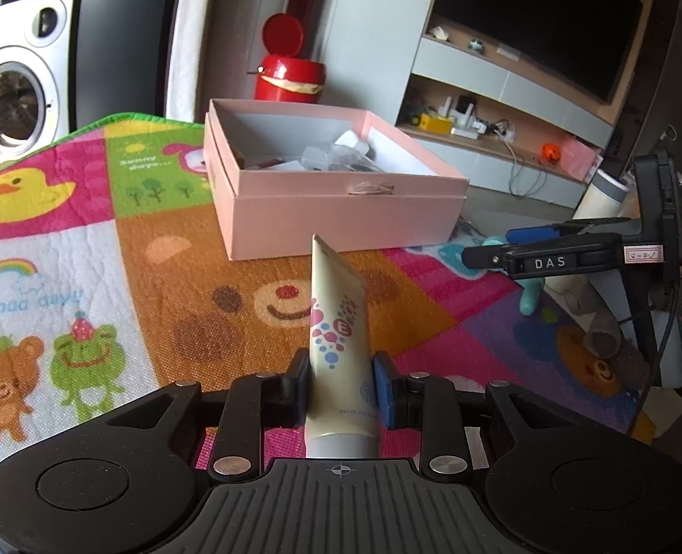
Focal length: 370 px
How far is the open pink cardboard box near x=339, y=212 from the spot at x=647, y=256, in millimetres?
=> 220 mm.
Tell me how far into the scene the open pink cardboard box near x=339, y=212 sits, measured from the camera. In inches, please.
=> 10.1 in.
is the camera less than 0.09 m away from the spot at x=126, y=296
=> Nope.
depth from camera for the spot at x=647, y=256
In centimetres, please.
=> 17.9 cm.
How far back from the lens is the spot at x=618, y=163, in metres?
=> 2.275 m.
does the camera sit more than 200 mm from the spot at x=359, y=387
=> Nope.
